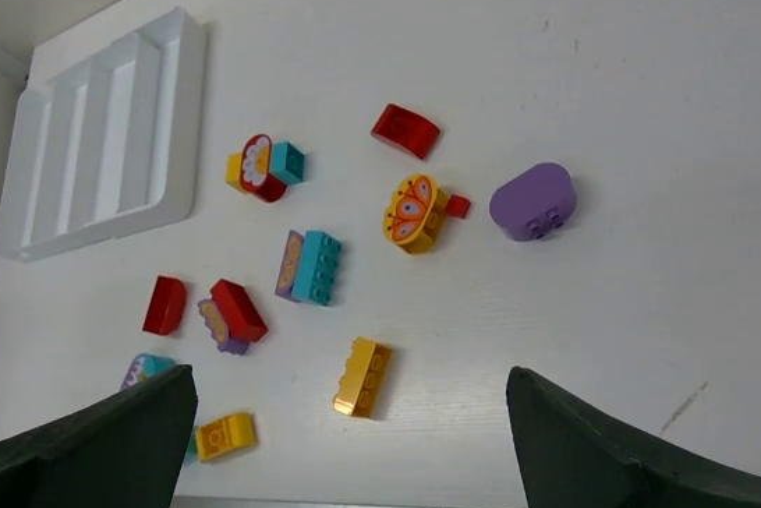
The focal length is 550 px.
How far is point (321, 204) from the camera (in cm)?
54.1
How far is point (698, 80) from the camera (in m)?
0.401
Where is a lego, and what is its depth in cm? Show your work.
Location: (368, 359)
Opposite edges: (350, 414), (374, 342)
Apparent size = sqrt((374 - 350)**2 + (414 - 342)**2) = 76 px
Actual size ~ 6.1 cm
Depth = focal length * actual size / apparent size = 550 * 6.1 / 76 = 44.1 cm
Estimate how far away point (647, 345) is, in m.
0.378
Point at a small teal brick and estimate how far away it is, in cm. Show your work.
Location: (319, 261)
Opposite edges: (310, 301), (325, 233)
Apparent size = sqrt((325 - 310)**2 + (301 - 233)**2) = 70 px
Actual size ~ 6.3 cm
Depth = focal length * actual size / apparent size = 550 * 6.3 / 70 = 49.5 cm
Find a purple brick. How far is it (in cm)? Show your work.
Location: (533, 205)
Opposite edges: (500, 225), (570, 182)
Apparent size = sqrt((570 - 500)**2 + (225 - 182)**2) = 82 px
Actual size ~ 5.8 cm
Depth = focal length * actual size / apparent size = 550 * 5.8 / 82 = 38.9 cm
